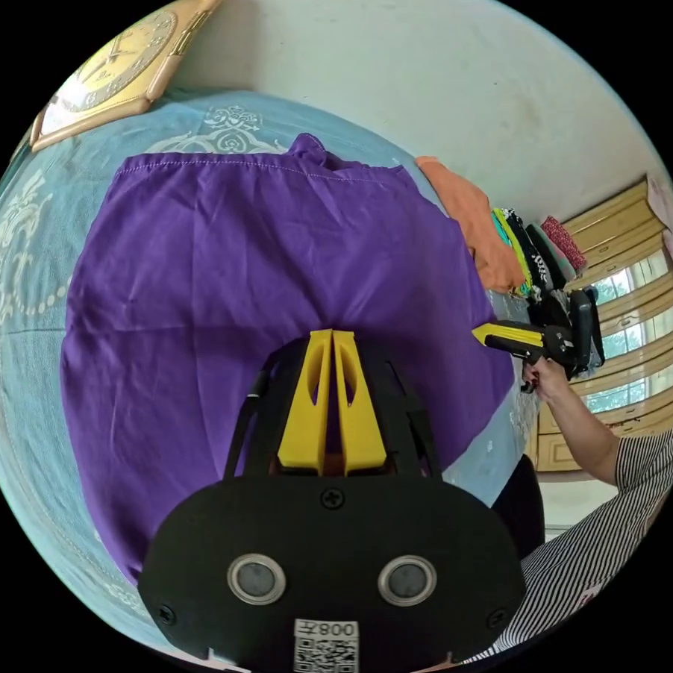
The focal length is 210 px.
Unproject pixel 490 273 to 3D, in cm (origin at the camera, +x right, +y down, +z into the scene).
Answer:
(42.0, -17.4, 46.7)

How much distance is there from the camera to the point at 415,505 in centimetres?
4.3

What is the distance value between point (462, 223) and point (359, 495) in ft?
2.203

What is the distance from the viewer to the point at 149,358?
110 millimetres

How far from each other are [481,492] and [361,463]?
46.1cm

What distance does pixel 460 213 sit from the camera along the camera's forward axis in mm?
479

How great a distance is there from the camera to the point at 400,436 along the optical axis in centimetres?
6.8

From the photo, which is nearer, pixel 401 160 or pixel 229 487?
pixel 229 487

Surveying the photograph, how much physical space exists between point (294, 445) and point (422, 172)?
770mm

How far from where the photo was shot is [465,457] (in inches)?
11.02

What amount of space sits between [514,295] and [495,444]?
705 millimetres

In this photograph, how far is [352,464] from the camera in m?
0.061

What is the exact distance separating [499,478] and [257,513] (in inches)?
22.73

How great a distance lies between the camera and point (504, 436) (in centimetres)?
37.4

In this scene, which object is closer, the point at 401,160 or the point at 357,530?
the point at 357,530

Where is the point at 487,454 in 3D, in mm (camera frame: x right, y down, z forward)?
(310, 238, 318)

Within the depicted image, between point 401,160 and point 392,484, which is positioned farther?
point 401,160

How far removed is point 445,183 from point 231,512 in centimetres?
75.6

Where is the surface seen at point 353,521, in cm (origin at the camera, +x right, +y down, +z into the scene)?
(0.5, 4.7, 4.0)

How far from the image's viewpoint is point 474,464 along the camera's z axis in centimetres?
28.9

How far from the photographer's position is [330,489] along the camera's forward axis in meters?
0.048
